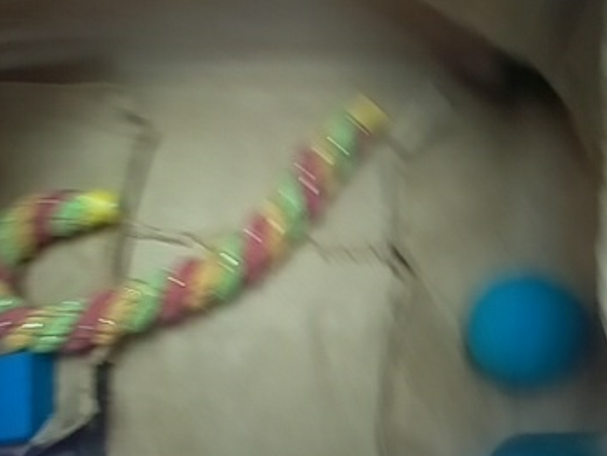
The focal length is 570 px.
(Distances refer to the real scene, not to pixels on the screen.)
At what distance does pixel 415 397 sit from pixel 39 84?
7.51 inches

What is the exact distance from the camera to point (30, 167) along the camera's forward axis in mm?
219

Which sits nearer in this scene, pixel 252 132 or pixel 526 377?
pixel 526 377

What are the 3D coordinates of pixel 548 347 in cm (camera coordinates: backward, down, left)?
(-19.1, 3.9, -8.1)

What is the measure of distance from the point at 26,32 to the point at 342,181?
0.138 metres

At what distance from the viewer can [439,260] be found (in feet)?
0.734

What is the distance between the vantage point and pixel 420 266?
0.222 m

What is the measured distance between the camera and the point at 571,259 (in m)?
0.219

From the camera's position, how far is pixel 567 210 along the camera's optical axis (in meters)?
0.221

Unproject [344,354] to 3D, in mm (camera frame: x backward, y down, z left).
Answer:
(-214, 47, -16)

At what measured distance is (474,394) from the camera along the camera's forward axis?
0.698ft

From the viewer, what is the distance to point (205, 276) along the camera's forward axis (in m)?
0.198

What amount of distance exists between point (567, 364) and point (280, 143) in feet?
0.430

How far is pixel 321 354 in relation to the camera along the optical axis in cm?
21.3

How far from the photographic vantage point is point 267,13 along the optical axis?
0.229 meters

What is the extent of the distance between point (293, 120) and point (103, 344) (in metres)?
0.114

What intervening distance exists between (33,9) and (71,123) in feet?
0.146

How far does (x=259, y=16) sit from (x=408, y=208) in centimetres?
9.4

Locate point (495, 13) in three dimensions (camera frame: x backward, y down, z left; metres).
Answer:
(-0.176, -0.063, -0.056)

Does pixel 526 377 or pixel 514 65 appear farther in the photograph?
pixel 514 65
